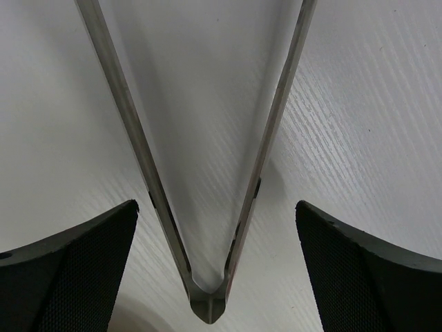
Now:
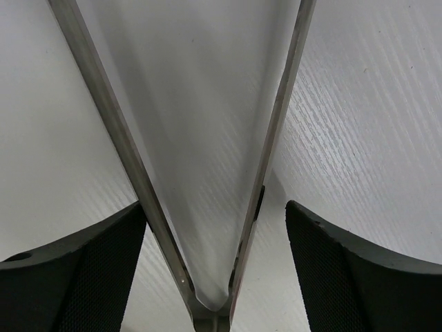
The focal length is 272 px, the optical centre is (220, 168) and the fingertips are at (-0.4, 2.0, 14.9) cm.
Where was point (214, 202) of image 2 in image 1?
[212, 189]
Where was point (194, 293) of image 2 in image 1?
[191, 275]
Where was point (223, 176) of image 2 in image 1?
[224, 163]
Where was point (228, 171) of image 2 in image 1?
[229, 159]
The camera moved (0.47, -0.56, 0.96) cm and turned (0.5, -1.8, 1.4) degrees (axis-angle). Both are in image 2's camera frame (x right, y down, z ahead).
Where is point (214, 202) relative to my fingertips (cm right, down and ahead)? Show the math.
Match in image 1: (212, 189)
Lens distortion: small
Without the rotation = (212, 189) rotated by (-0.5, 1.8, -1.4) degrees = (221, 191)
Parallax in y = 191 − 202 = -11 px
Pixels from centre = 191 − 168 = 23 px
Depth = (focal length × move down − pixels from centre × move ahead) / parallax = (272 × (-0.56) − 23 × 0.96) / (-11) = (-152.32 − 22.08) / (-11) = -174.4 / (-11) = 15.9 cm
Right of the camera = (x − centre x) × depth / focal length = (214 − 220) × 15.9 / 272 = -0.4 cm
Down from the camera = (y − centre y) × depth / focal length = (202 − 168) × 15.9 / 272 = 2.0 cm
From the fingertips = (right, down, depth) − fingertips = (-0.4, 2.0, 15.9) − (-0.4, 2.0, 14.9) = (0.0, 0.0, 1.0) cm
If I closed now, would that point be between the fingertips? maybe
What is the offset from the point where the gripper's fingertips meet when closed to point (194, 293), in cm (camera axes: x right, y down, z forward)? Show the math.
Match in image 1: (191, 275)
Lens distortion: small
Without the rotation = (191, 275) rotated by (-0.5, 1.8, -1.4) degrees = (202, 278)
Parallax in y = 278 − 293 = -15 px
Pixels from centre = 278 − 168 = 110 px
Depth = (focal length × move down − pixels from centre × move ahead) / parallax = (272 × (-0.56) − 110 × 0.96) / (-15) = (-152.32 − 105.6) / (-15) = -257.92 / (-15) = 17.2 cm
Right of the camera = (x − centre x) × depth / focal length = (194 − 220) × 17.2 / 272 = -1.6 cm
Down from the camera = (y − centre y) × depth / focal length = (293 − 168) × 17.2 / 272 = 7.9 cm
From the fingertips = (right, down, depth) − fingertips = (-1.6, 7.9, 17.2) − (-0.4, 2.0, 14.9) = (-1.2, 5.9, 2.3) cm
If I closed now, would that point be between the fingertips? no
